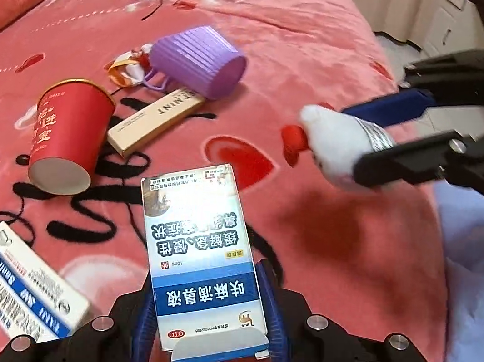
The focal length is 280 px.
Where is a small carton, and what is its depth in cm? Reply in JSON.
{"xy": [198, 245], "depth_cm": 9.9}
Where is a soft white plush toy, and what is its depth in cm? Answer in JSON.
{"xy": [337, 138], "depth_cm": 11.2}
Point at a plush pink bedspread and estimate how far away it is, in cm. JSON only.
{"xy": [365, 259], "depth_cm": 16.5}
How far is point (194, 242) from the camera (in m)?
0.099
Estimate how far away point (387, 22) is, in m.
1.274
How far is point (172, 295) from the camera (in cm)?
9.2
